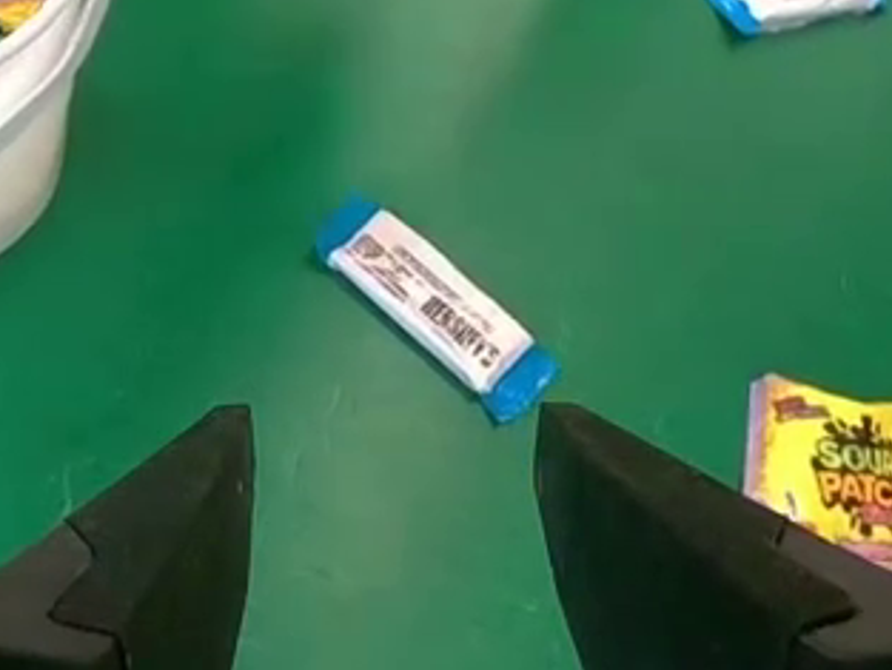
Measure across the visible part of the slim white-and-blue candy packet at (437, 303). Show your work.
Physical span ~ 3.0 cm
Edge pixels: (408, 336), (464, 275)
Span in pixels = sqrt((464 - 408)**2 + (336 - 275)**2) = 83 px
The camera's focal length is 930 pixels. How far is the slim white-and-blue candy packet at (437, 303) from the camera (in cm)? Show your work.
Distance from the camera = focal length * physical span / span in pixels = 930 * 3.0 / 83 = 33.6 cm
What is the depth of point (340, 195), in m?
0.346
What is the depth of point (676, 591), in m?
0.074
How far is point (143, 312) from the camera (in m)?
0.314
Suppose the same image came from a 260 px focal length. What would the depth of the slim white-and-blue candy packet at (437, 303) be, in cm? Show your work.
Distance from the camera = focal length * physical span / span in pixels = 260 * 3.0 / 83 = 9.4 cm
